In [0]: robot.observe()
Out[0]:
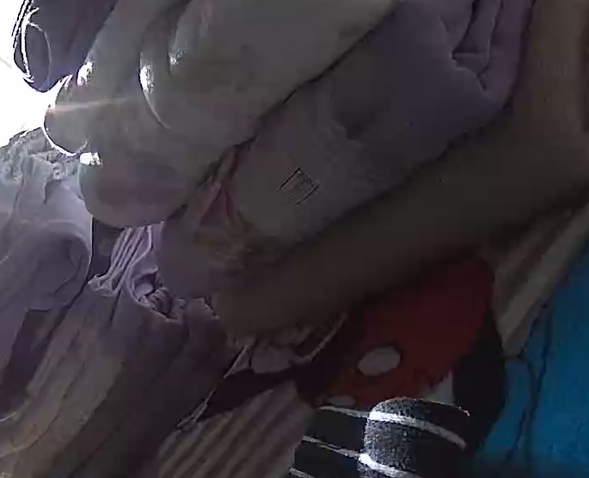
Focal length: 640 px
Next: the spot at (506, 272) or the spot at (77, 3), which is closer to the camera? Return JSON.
{"estimate": "spot at (506, 272)"}
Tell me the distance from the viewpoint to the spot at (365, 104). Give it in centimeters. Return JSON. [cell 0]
{"estimate_cm": 20.0}
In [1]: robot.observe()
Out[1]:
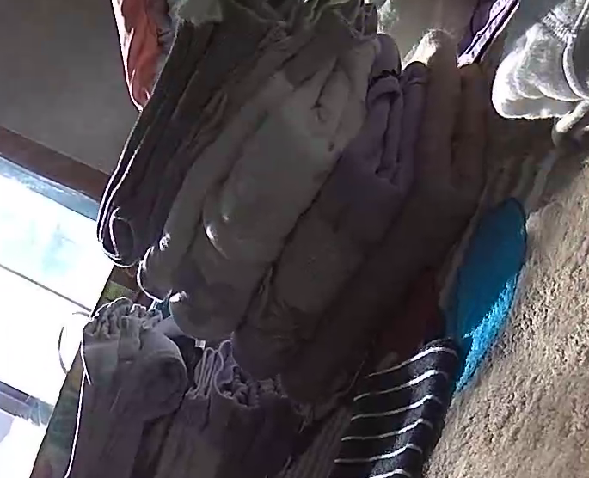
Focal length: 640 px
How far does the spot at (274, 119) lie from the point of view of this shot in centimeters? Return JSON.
{"estimate_cm": 37.4}
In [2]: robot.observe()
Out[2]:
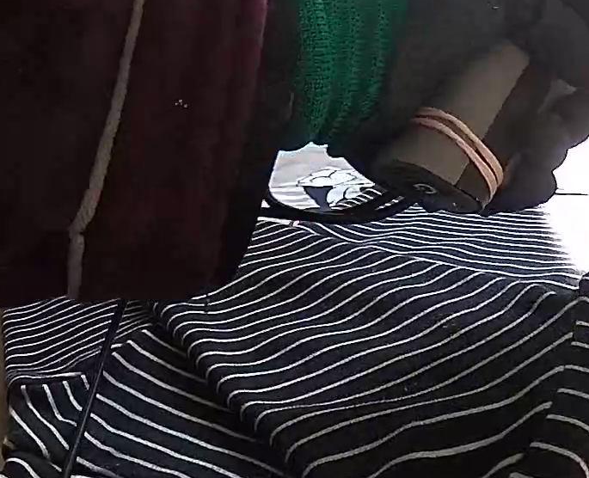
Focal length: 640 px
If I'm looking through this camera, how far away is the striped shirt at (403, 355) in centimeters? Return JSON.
{"estimate_cm": 22.0}
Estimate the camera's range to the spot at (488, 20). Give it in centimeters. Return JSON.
{"estimate_cm": 21.5}
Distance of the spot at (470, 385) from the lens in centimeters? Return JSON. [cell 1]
{"estimate_cm": 24.7}
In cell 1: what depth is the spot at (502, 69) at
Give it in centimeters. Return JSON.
{"estimate_cm": 24.0}
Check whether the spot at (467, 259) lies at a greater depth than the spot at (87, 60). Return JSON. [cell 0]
{"estimate": false}
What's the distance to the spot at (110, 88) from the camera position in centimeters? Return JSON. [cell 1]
{"estimate_cm": 190.8}
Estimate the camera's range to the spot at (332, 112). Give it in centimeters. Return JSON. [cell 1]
{"estimate_cm": 38.8}
